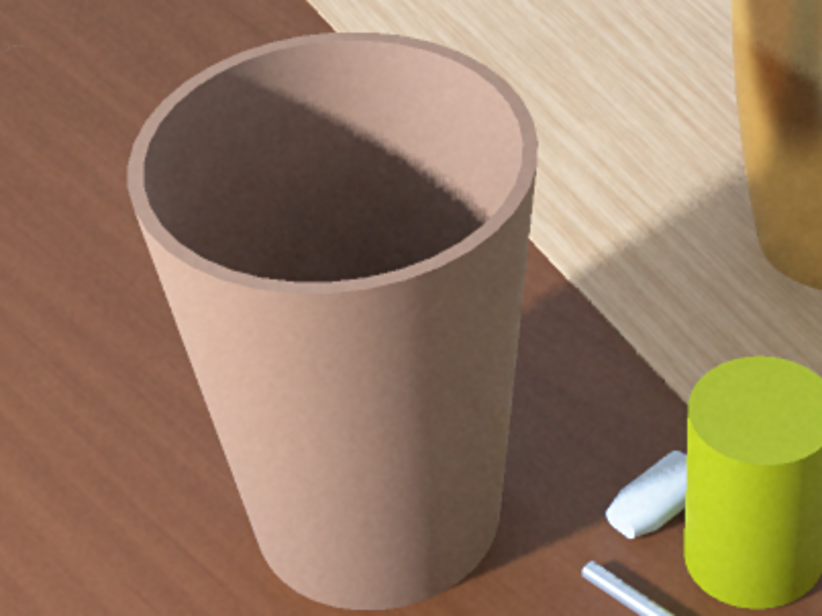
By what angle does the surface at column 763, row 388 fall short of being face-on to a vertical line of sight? 0°.
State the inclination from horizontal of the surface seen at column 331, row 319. 84°.
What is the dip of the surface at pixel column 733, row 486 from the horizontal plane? 90°.
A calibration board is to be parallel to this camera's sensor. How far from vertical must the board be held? 43°.
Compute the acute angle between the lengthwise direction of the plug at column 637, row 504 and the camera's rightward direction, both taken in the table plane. 41°.
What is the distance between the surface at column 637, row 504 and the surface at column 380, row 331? 4 inches.
